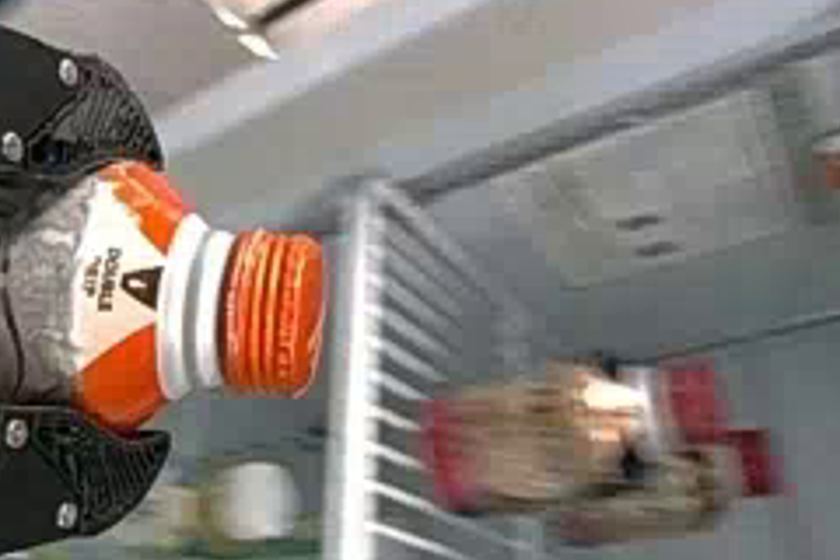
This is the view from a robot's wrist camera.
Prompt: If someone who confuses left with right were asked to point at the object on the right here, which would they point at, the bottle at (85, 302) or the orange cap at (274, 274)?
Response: the bottle

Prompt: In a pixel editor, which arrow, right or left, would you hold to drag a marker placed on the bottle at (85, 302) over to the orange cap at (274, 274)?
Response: right

